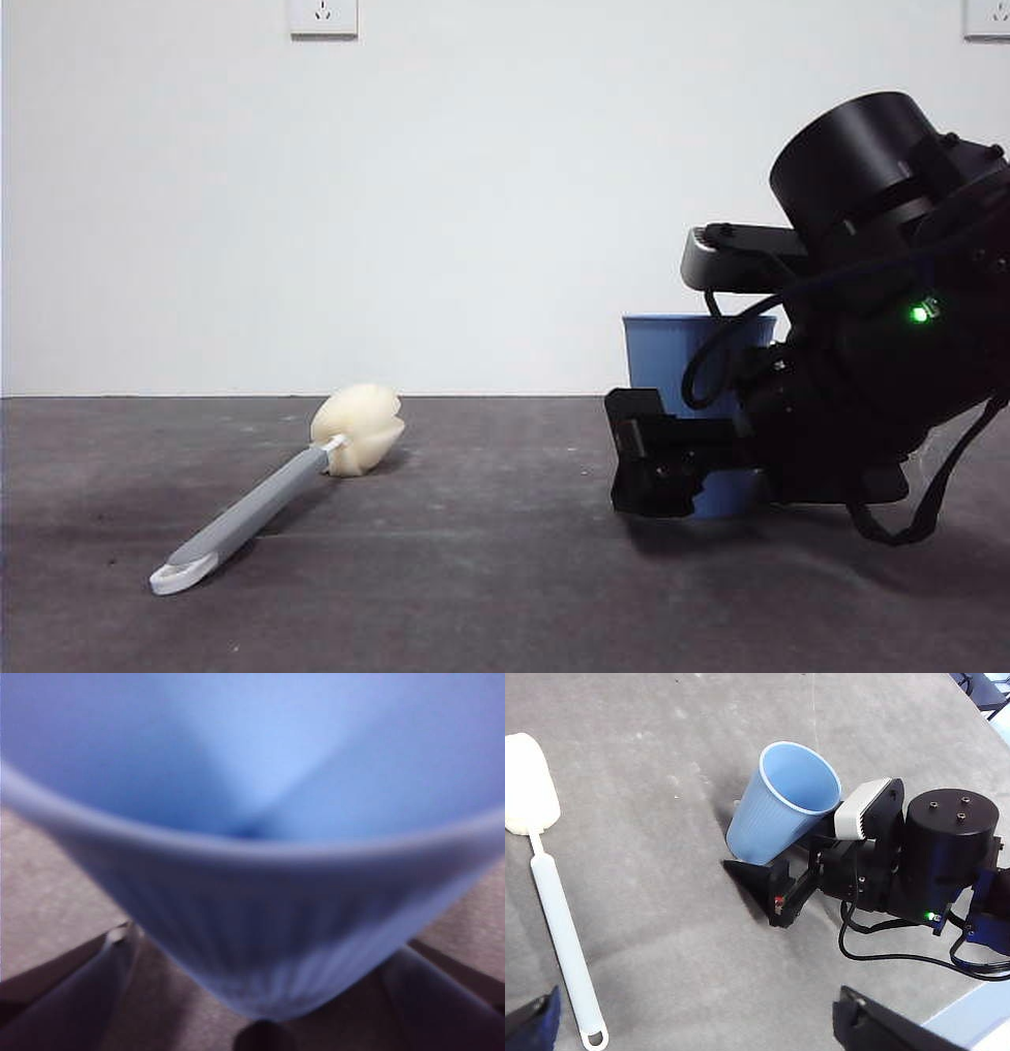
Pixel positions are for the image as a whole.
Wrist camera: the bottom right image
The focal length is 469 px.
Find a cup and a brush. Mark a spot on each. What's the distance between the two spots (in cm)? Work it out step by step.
Cup: at (779, 800), depth ≈ 39.2 cm
Brush: at (558, 929), depth ≈ 36.8 cm
Difference in the image plane ≈ 20.7 cm
Depth difference = 39.2 − 36.8 = 2.4 cm
Total distance = √(difference in the image plane² + depth difference²) = √(20.7² + 2.4²) = 20.8 cm
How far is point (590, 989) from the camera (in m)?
0.359
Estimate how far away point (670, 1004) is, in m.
0.388
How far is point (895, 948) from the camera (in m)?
0.510
